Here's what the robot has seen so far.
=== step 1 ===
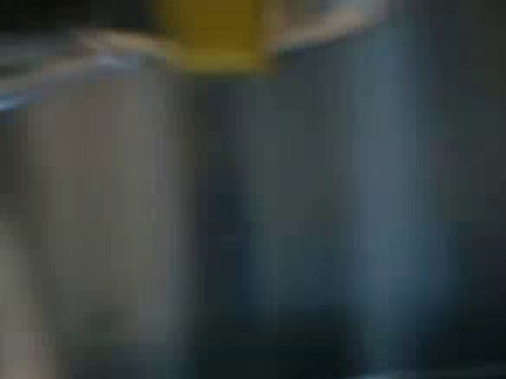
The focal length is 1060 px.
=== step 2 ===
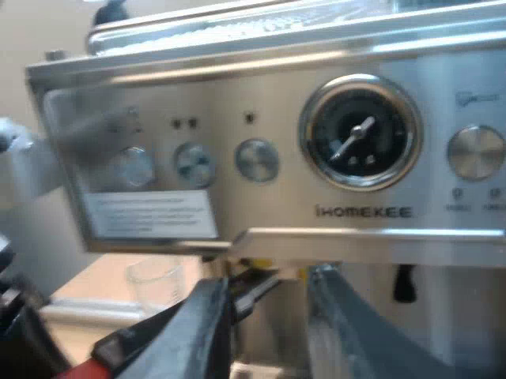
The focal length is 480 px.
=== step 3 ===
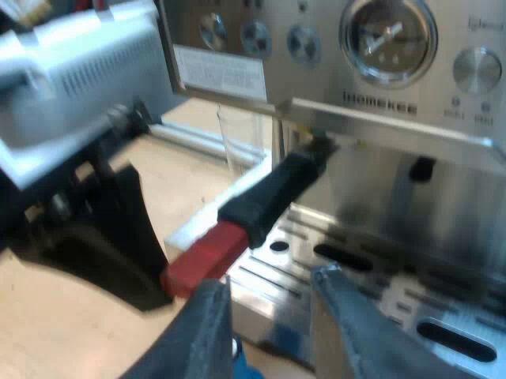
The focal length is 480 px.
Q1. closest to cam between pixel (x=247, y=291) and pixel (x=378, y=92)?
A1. pixel (x=378, y=92)

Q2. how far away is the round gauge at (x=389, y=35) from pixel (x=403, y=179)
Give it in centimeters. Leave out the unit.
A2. 19.2

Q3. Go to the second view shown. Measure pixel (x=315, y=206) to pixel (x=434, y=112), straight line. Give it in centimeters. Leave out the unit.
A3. 6.1

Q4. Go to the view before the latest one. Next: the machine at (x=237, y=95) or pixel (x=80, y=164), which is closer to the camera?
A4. machine at (x=237, y=95)

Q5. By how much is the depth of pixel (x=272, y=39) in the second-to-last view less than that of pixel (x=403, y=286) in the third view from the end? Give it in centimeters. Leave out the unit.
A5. 8.0

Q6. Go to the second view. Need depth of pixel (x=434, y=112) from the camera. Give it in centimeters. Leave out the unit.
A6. 18.1

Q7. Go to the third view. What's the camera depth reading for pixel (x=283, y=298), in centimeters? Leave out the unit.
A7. 39.8

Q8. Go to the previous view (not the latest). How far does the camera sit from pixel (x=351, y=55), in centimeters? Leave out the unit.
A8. 18.2

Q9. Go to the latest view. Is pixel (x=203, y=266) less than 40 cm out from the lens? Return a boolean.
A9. True

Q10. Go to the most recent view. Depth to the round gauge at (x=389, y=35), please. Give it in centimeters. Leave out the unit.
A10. 22.4

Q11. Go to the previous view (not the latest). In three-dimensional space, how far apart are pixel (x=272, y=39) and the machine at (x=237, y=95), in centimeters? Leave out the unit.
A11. 2.7

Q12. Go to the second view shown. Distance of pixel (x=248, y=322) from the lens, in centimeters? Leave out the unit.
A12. 38.6

